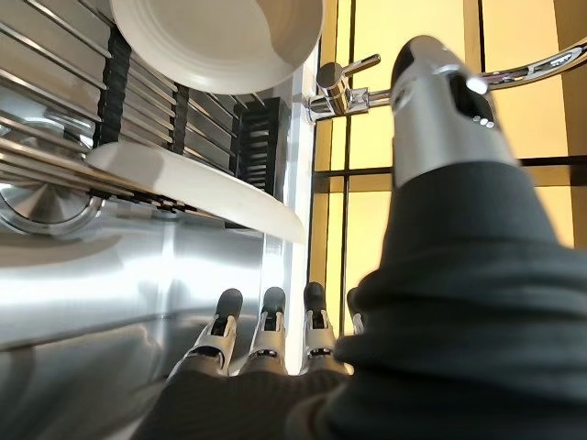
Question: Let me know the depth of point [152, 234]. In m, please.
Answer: 0.433 m

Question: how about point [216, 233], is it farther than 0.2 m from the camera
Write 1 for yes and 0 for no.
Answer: 1

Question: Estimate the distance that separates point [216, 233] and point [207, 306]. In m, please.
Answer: 0.109 m

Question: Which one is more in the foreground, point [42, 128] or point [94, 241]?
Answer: Point [42, 128]

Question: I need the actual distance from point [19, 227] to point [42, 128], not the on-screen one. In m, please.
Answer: 0.166 m

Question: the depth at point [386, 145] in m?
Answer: 0.481 m

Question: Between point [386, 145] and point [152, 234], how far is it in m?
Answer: 0.410 m

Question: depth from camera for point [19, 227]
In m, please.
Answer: 0.307 m

